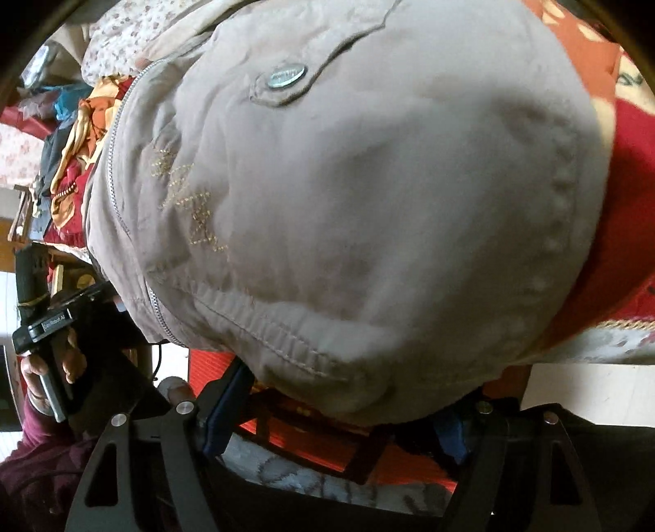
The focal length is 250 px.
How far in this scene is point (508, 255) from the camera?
40 mm

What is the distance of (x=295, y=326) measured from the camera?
2.69 inches

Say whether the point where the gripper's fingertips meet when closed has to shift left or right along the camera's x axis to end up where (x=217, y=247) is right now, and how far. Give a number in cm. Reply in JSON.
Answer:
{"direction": "left", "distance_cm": 3.9}

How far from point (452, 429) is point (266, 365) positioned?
0.06 meters

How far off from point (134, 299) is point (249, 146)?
6.06 inches

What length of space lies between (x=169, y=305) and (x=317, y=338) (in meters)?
0.09

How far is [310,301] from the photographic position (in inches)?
2.59

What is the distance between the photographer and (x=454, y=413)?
6.8 centimetres

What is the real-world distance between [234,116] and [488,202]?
0.08 meters

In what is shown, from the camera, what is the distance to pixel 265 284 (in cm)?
7.3

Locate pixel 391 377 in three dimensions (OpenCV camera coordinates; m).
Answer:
(0.016, 0.022, 0.060)

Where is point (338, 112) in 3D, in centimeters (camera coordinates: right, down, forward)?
(0.2, -4.1, 4.8)

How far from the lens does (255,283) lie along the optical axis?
0.07 metres

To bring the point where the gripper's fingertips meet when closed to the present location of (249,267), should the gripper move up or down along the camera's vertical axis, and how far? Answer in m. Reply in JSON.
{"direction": "up", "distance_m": 0.043}

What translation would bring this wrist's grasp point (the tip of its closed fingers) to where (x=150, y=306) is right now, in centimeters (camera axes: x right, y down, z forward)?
(-12.4, -2.6, 1.2)

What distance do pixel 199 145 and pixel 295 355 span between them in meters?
0.08

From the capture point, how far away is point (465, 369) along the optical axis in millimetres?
54

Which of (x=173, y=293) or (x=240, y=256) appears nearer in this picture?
(x=240, y=256)

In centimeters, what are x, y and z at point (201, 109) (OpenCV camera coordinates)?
(-5.5, -7.7, 7.7)

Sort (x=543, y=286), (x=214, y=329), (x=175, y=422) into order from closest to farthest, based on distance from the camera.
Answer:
(x=543, y=286)
(x=175, y=422)
(x=214, y=329)

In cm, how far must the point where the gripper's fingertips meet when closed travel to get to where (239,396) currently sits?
5.6

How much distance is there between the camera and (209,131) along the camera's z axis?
2.87 inches

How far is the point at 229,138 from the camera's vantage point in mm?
67

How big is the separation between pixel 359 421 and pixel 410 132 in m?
0.08

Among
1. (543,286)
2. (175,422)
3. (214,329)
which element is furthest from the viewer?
(214,329)

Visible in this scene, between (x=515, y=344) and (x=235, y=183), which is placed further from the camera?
(x=235, y=183)
